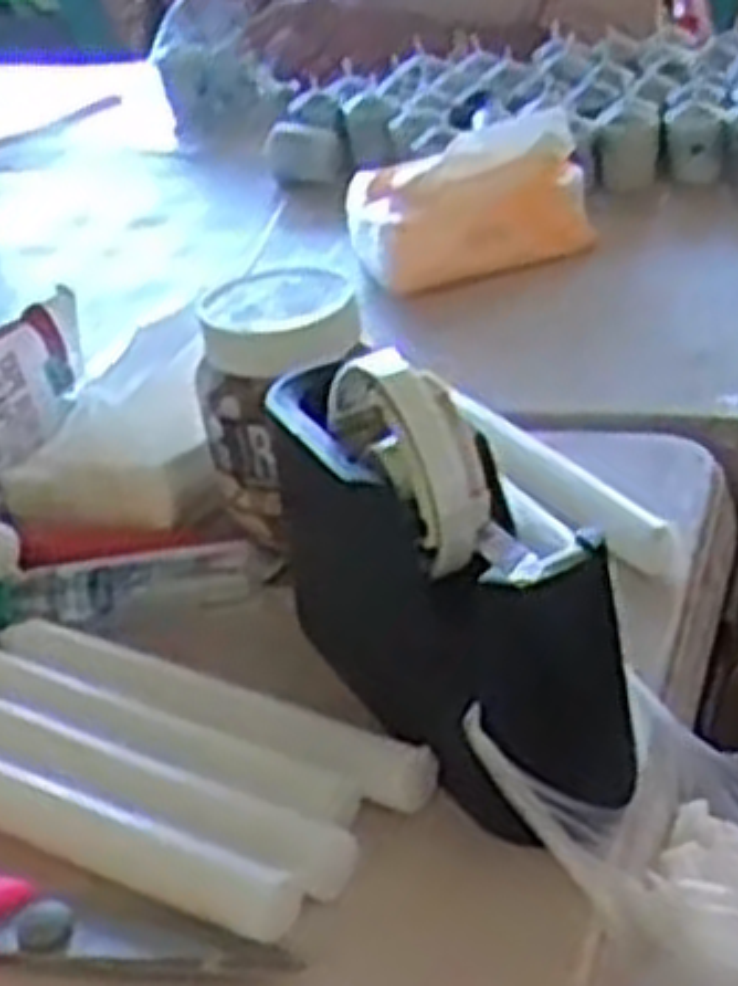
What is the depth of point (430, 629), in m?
0.533
